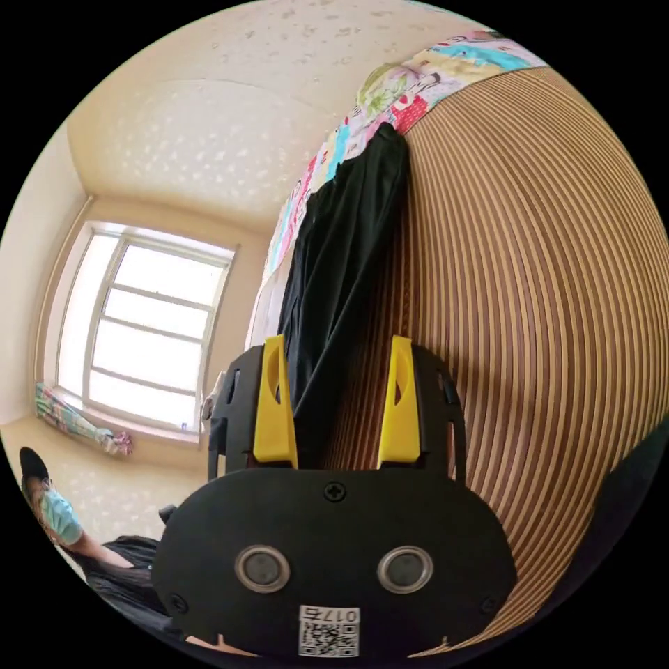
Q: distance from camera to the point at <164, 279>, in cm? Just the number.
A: 140.8
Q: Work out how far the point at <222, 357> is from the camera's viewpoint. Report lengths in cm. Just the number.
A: 152.4
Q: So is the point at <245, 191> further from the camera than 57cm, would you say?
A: yes
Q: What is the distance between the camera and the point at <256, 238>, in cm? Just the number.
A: 164.6
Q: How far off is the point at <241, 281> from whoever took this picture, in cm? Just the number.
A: 160.7
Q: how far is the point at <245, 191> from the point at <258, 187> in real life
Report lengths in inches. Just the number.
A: 5.3
